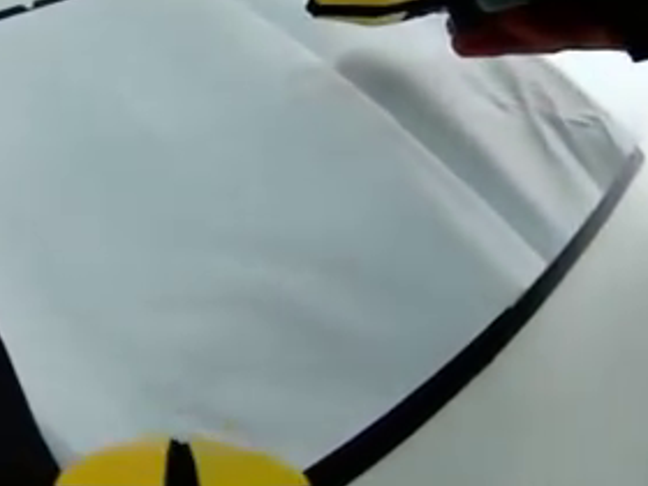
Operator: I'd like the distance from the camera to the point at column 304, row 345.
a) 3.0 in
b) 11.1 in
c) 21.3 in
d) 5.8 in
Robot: d
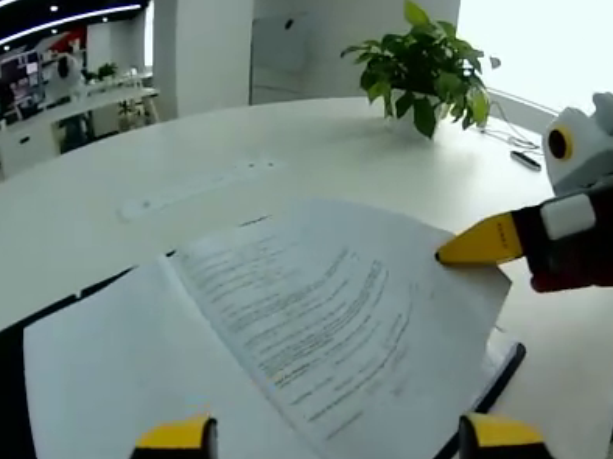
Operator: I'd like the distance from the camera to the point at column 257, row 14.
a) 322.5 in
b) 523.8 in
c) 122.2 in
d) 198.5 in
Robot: c
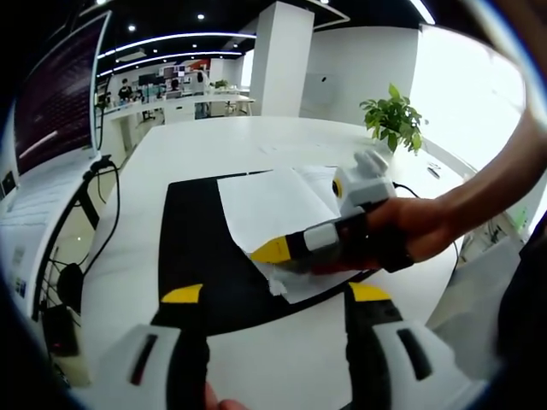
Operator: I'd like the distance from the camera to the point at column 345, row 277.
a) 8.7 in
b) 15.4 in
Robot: a
